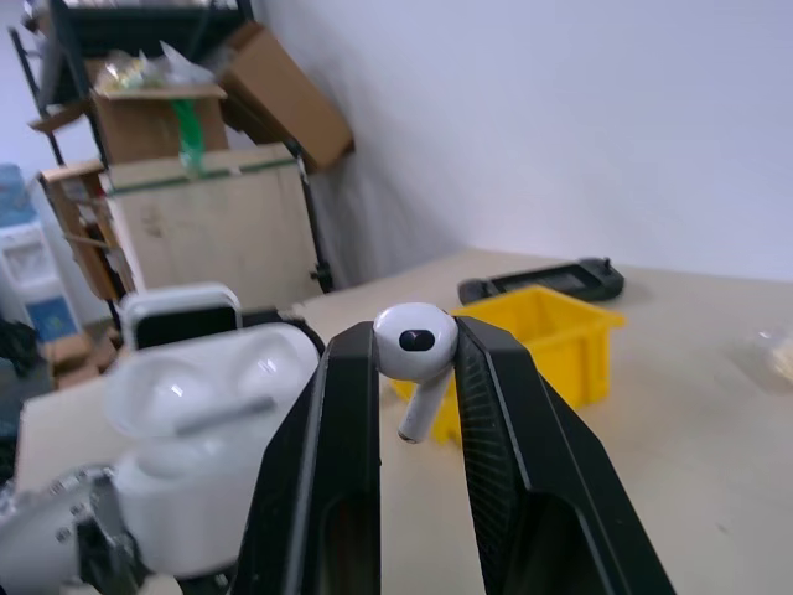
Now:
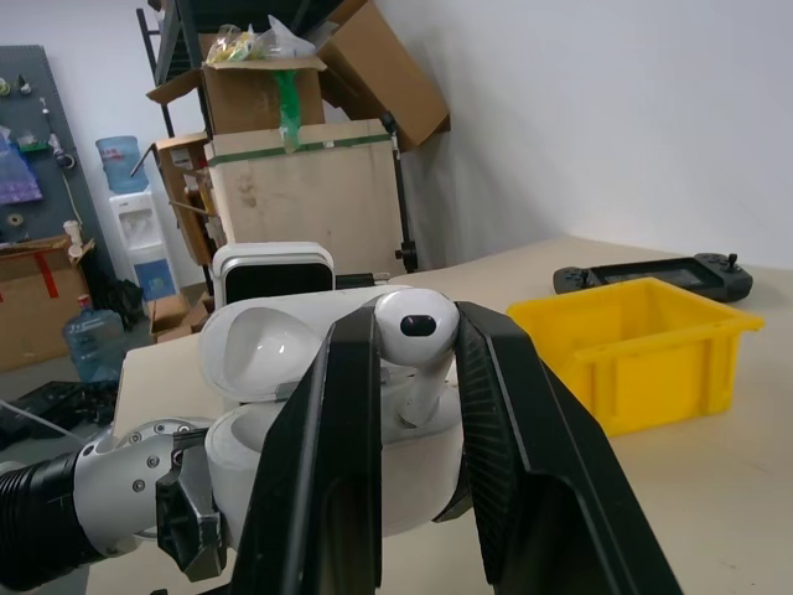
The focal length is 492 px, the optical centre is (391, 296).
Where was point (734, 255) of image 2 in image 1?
[608, 259]
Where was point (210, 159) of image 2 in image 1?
[107, 190]
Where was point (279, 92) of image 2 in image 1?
[178, 120]
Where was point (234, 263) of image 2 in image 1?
[144, 311]
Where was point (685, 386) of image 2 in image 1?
[570, 380]
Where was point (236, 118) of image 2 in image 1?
[132, 147]
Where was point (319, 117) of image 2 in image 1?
[222, 143]
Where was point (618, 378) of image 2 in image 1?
hidden
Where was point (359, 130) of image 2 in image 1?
[265, 156]
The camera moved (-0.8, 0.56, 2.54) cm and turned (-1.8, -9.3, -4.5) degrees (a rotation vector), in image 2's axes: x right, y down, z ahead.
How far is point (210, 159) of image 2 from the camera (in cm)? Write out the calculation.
Match in image 1: (107, 190)
Lens distortion: small
With the camera's turn undone = (107, 190) rotated by (1.8, 9.3, 4.5) degrees = (212, 165)
Disparity in y = 165 - 159 = 6 px, too small to triangulate
Depth ~ 101.5 cm
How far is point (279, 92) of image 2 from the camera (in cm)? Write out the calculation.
Match in image 1: (178, 120)
Lens distortion: small
With the camera's turn undone = (178, 120) rotated by (1.8, 9.3, 4.5) degrees = (279, 100)
Disparity in y = 100 - 92 = 8 px, too small to triangulate
Depth ~ 101.2 cm
